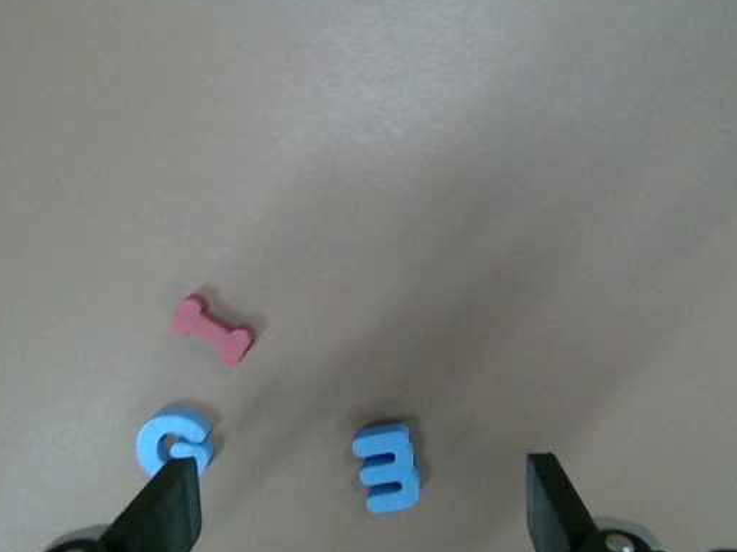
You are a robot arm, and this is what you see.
whether pixel x=504, y=535 is farther from the viewer than pixel x=157, y=549
Yes or no?
yes
In this picture, how far from the camera is pixel x=81, y=503? No need to be exact.
~261 millimeters
Give me the range from the camera to pixel x=569, y=344. No need to be exact.
~230 millimeters
What's the range from the camera to pixel x=475, y=180? No need to be exact.
~218 millimeters
Next, the distance between pixel x=219, y=194 and pixel x=81, y=503. No need to be exact.
~157 millimeters
At what distance from the camera does pixel x=484, y=28 appear? No need to be exact.
~205 millimeters
What depth does the camera see pixel x=219, y=194 at? No need to be exact.
~226 millimeters
